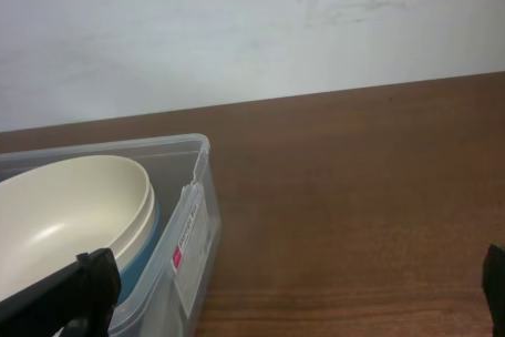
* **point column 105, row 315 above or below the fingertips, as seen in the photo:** below
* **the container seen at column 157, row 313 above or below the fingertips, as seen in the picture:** below
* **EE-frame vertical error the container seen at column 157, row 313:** down 110 millimetres
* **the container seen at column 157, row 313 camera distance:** 209 millimetres
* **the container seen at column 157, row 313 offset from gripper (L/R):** left 79 millimetres
